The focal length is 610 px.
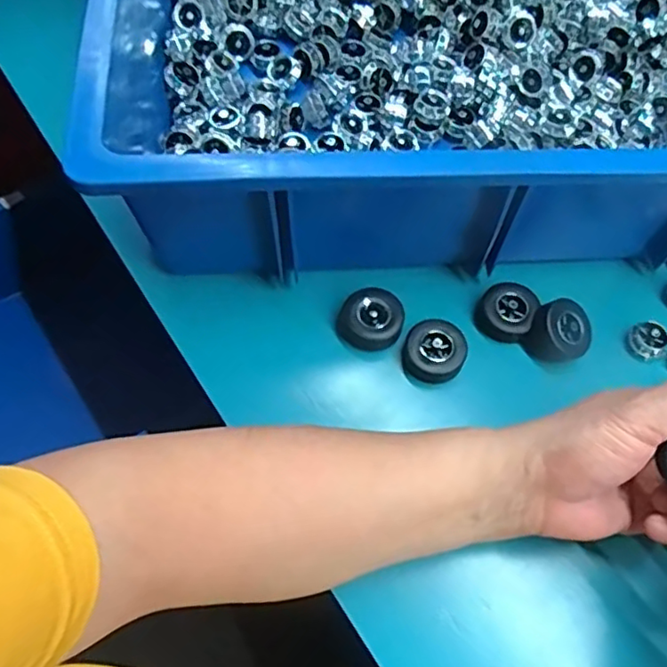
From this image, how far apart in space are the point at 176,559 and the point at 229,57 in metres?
0.35

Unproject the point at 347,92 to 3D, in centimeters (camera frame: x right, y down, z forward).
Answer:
(1.1, -17.3, 44.5)

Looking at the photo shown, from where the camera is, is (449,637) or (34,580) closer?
(34,580)

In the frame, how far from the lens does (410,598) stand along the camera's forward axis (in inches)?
12.20

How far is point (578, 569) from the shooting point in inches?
12.44

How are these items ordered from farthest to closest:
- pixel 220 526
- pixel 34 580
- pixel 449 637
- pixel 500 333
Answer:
pixel 500 333, pixel 449 637, pixel 220 526, pixel 34 580

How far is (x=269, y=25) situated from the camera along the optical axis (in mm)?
485

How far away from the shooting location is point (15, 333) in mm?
697

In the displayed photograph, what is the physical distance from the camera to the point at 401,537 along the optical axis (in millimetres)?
284

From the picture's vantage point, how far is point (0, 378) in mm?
717

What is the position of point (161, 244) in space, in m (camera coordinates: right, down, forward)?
(-0.099, -0.052, 0.370)

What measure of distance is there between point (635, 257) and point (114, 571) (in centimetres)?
37.0

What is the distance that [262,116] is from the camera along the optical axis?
16.11 inches

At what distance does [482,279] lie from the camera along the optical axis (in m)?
0.40

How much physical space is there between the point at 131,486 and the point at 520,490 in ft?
0.57

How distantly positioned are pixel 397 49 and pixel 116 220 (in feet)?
0.81

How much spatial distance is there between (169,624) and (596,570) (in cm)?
30.6

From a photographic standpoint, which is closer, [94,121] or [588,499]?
[588,499]

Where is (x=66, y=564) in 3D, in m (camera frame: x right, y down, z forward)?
(-0.103, 0.090, 0.245)

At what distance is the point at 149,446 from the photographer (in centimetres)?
29.0

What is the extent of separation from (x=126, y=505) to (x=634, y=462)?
0.23 metres

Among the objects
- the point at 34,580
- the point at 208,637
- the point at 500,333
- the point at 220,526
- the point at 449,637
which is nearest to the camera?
the point at 34,580

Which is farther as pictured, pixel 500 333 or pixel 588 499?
pixel 500 333
